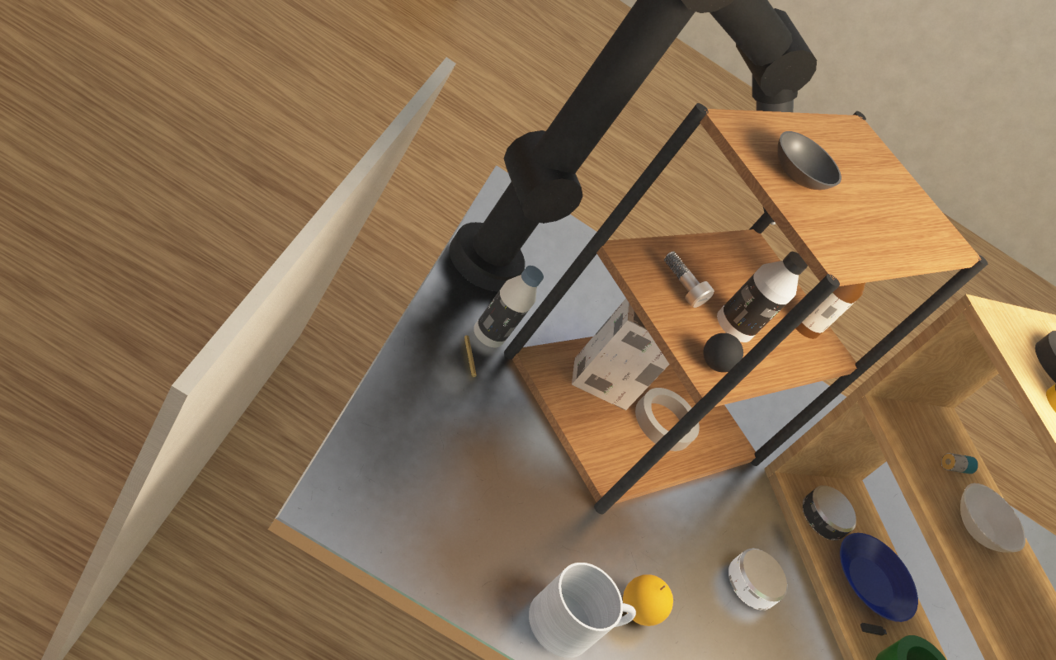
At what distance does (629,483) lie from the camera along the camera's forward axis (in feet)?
4.930

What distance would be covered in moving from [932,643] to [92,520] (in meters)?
1.387

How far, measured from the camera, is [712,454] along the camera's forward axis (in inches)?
68.38

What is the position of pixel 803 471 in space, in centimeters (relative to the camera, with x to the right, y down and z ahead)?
(45.0, 23.2, 180.4)

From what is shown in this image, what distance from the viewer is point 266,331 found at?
159.7cm

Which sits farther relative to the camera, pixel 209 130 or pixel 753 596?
pixel 209 130

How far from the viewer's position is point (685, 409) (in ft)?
5.698

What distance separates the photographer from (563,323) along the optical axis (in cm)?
178.2

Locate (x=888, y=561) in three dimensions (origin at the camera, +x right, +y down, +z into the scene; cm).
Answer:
(57.6, 36.9, 175.9)

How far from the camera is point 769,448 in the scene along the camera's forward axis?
69.47 inches

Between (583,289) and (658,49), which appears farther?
(583,289)

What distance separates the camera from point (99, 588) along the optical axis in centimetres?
157.3

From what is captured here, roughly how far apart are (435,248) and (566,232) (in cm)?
88.0

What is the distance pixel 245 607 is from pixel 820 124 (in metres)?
1.240

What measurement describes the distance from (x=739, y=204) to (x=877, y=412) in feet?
7.064

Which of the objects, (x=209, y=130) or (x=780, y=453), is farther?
(x=209, y=130)

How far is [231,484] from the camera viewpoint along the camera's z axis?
2.053 metres
